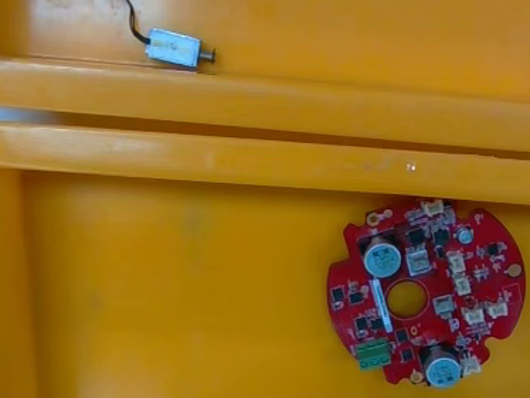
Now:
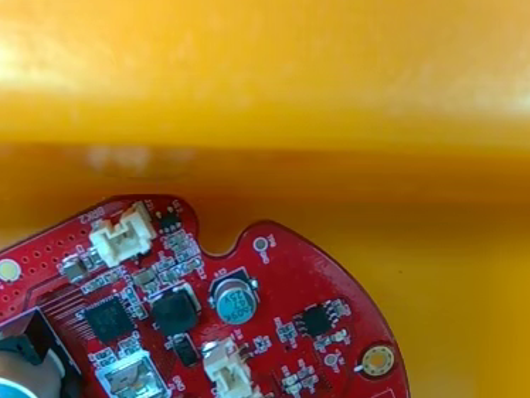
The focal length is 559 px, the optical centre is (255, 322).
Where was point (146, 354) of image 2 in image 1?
[425, 251]
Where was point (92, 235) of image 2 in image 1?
[422, 204]
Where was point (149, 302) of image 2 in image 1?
[432, 232]
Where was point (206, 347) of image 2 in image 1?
[448, 252]
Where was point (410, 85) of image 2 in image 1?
out of view
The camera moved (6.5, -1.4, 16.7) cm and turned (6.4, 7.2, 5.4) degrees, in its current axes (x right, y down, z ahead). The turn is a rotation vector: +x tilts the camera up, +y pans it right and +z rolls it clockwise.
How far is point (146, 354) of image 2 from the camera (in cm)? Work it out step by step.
Match in image 1: (425, 251)
Lens distortion: small
Corrected for the turn = (425, 251) rotated by (-6.4, -7.2, -5.4) degrees = (345, 303)
Disparity in x = 345 - 146 = 199 px
Pixels from centre = 345 - 255 = 90 px
Depth = (focal length * move right - pixels from centre * move ahead) / disparity = (559 * 6.5 - 90 * 16.7) / 199 = (3633.5 - 1503) / 199 = 2130.5 / 199 = 10.7 cm
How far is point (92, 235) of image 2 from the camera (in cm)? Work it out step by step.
Match in image 1: (422, 204)
Lens distortion: small
Corrected for the turn = (422, 204) rotated by (-6.4, -7.2, -5.4) degrees = (337, 259)
Disparity in x = 337 - 92 = 245 px
Pixels from centre = 337 - 255 = 82 px
Depth = (focal length * move right - pixels from centre * move ahead) / disparity = (559 * 6.5 - 82 * 16.7) / 245 = (3633.5 - 1369.4) / 245 = 2264.1 / 245 = 9.2 cm
